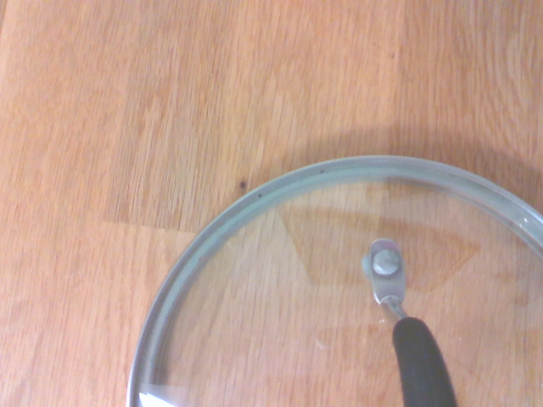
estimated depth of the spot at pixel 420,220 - 18.7 cm.
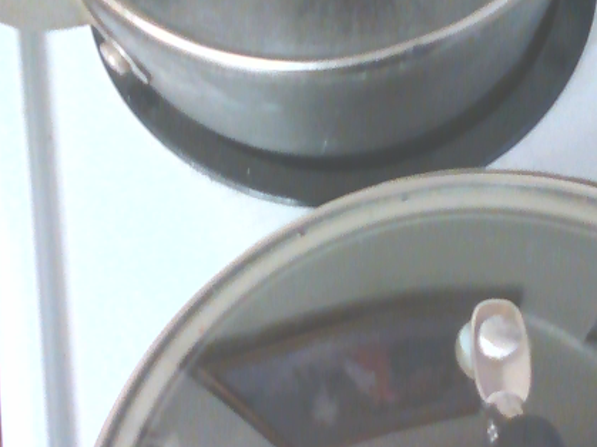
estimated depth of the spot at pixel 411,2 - 21.2 cm.
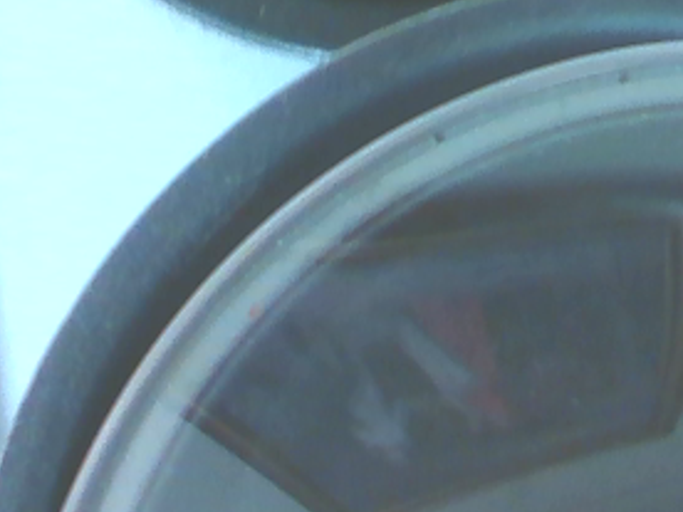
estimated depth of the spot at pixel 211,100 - 31.8 cm.
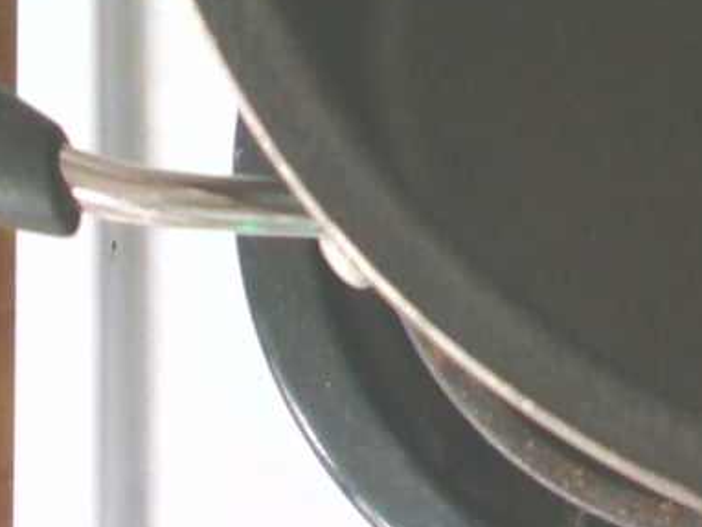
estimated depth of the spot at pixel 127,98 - 21.6 cm.
